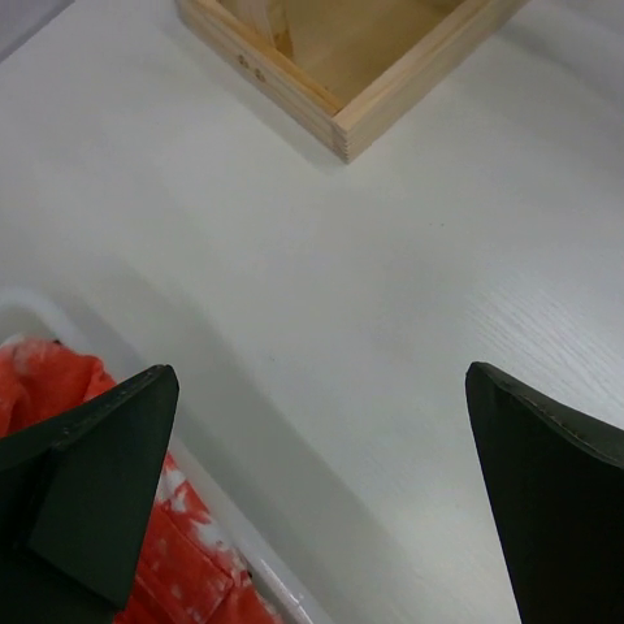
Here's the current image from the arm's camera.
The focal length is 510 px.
**Should the TCP slide left or right to align with the red-orange garment at pixel [193, 575]?**
left

**What's the distance to the red-orange garment at pixel [193, 575] from the camera position?**
0.264 metres

